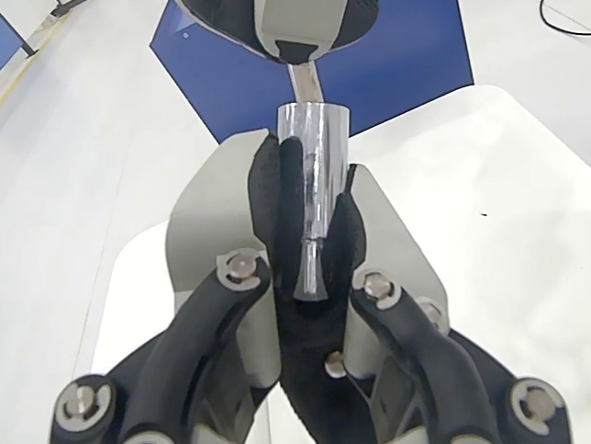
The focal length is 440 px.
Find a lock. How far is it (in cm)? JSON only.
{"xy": [316, 147], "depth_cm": 11.1}
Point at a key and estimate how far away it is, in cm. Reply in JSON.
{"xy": [305, 81], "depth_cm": 11.7}
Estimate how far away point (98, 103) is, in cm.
296.3
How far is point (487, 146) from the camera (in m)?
0.516
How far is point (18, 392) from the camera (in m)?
1.380
